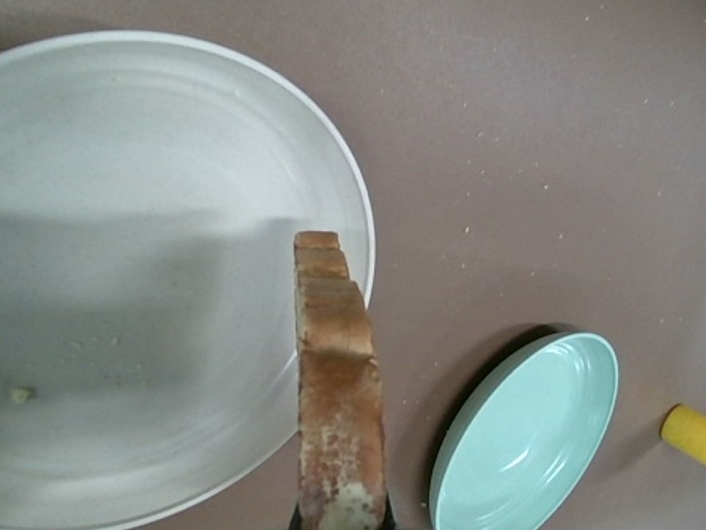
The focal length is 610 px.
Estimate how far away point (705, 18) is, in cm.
44.3
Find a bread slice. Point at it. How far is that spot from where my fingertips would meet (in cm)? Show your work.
Where the fingertips would meet: pixel (347, 504), depth ~ 16.4 cm
Bread slice: pixel (343, 494), depth ~ 11.7 cm
Forward = object depth - fingertip depth = 11.7 - 16.4 = -4.7 cm
Right of the fingertips ~ 0.2 cm
Down from the fingertips ~ -2.0 cm
Total distance = sqrt(forward**2 + right**2 + down**2) = sqrt((-4.7)**2 + 0.2**2 + (-2.0)**2) = 5.1 cm
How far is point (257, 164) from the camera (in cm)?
25.9
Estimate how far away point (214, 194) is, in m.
0.252
